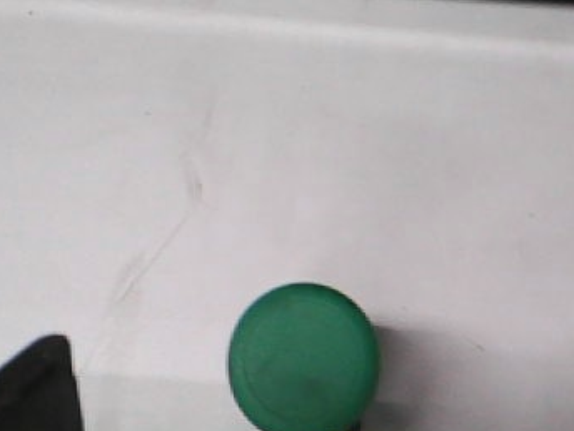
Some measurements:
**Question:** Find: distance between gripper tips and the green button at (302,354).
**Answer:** ~3.4 inches

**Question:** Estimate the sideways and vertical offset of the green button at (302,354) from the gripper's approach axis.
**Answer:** left: 0.4 inches, down: 1.7 inches

